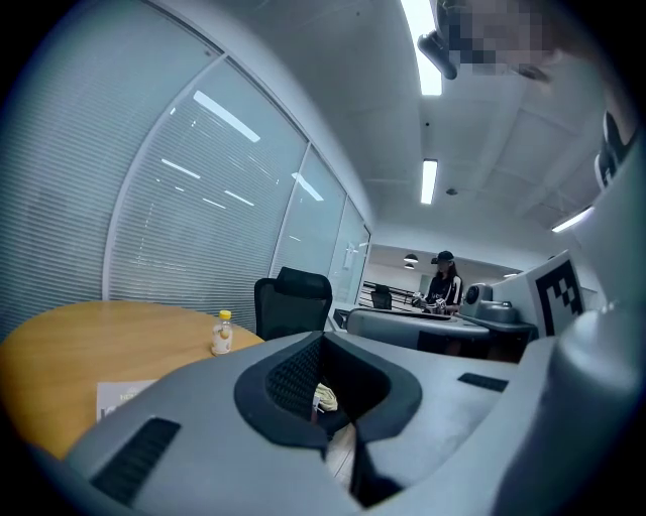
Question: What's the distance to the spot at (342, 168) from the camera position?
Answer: 2.00 meters.

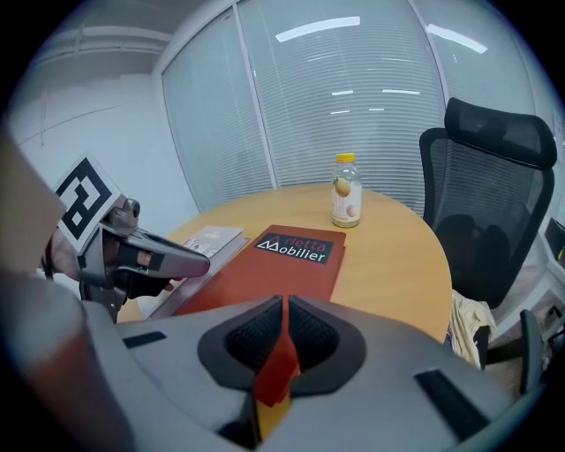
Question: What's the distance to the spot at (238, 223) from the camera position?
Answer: 0.45 meters.

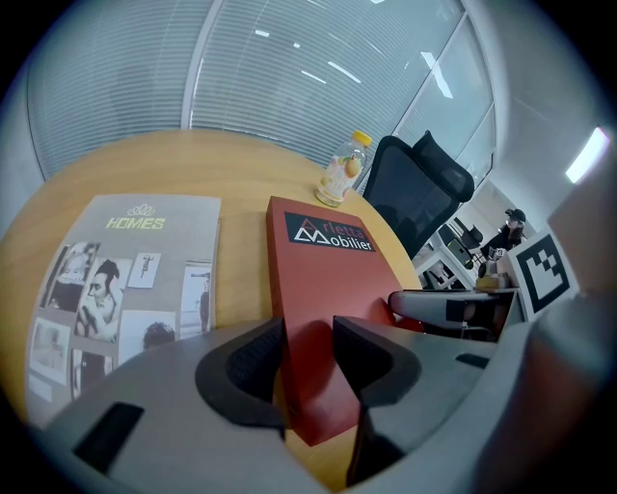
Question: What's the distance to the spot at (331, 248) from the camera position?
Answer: 0.15 meters.

